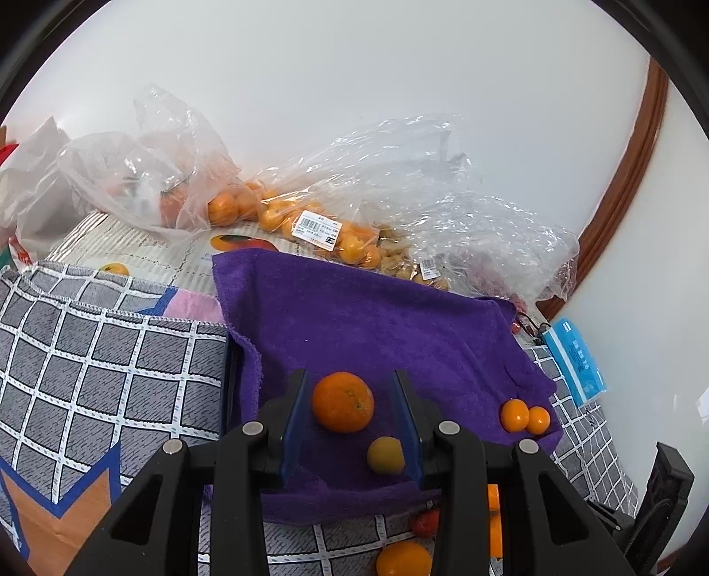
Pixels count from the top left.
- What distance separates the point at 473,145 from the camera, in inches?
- It's 14.0 in away.
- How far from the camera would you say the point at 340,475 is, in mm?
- That's 150 mm.
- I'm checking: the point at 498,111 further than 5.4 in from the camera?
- yes
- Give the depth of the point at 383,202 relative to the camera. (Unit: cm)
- 34.4 cm from the camera.
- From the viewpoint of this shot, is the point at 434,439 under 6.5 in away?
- yes
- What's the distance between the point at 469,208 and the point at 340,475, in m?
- It comes to 0.353 m.
